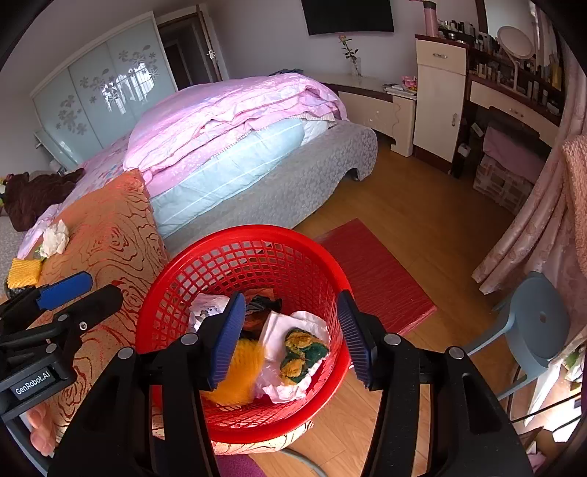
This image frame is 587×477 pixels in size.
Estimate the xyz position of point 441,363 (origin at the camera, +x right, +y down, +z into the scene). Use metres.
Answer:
(0.055, 0.044, 0.060)

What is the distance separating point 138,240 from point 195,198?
0.483 meters

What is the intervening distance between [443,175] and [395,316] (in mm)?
1143

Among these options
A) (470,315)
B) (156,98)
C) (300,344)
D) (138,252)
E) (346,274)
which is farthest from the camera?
(156,98)

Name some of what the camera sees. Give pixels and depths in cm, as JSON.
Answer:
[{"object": "yellow foam", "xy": [239, 371], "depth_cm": 19.9}]

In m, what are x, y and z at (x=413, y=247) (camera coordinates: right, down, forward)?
(0.482, 0.021, 0.804)

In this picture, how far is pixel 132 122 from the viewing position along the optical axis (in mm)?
2453

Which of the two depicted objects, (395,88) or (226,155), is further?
(395,88)

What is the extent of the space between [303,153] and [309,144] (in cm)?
6.8

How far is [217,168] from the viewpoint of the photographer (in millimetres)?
709

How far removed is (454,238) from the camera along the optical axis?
2.569 ft

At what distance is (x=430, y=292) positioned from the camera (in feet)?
2.187

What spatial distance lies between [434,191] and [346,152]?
527 millimetres

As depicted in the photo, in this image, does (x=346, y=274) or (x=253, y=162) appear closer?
(x=346, y=274)

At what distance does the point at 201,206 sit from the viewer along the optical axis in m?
0.742

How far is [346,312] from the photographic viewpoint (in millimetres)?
99

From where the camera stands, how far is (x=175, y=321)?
0.726 ft

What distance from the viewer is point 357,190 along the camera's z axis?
1.065 metres
